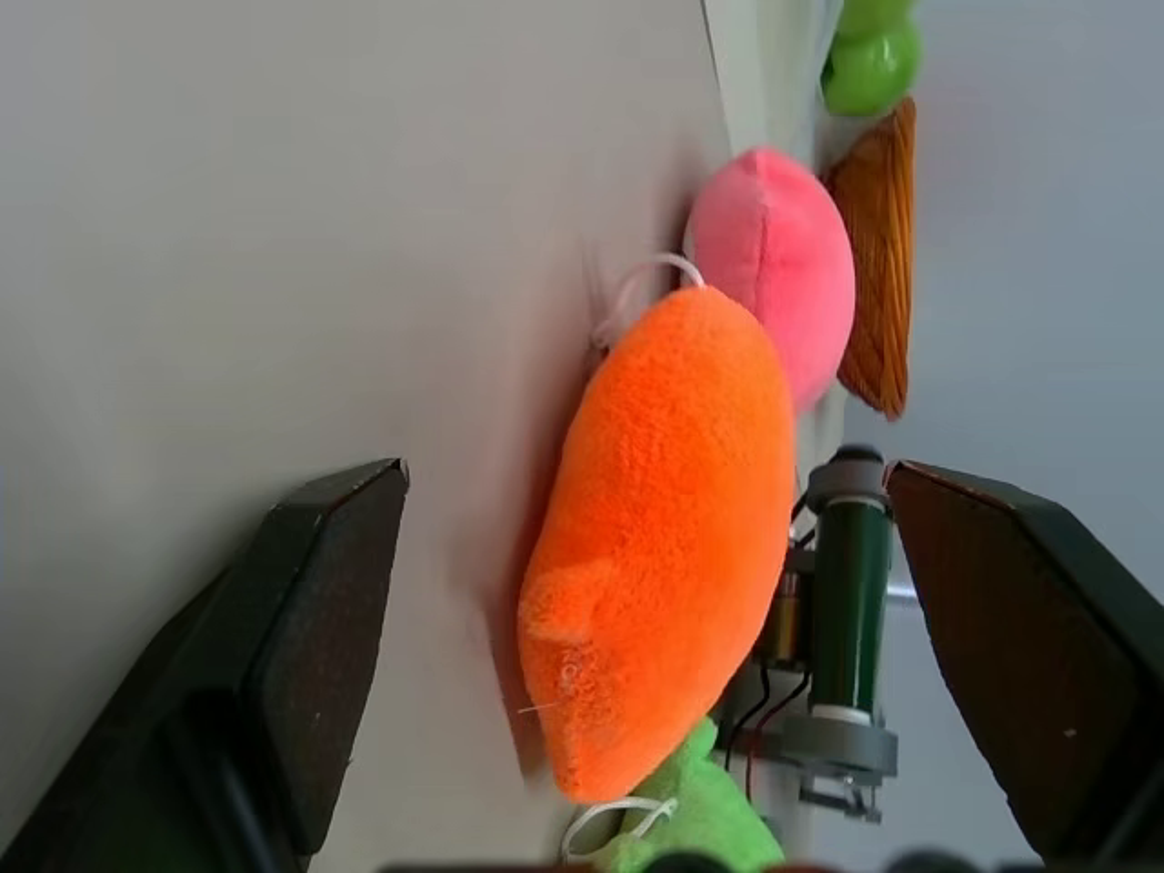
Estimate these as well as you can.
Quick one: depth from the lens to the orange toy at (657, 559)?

5.1 inches

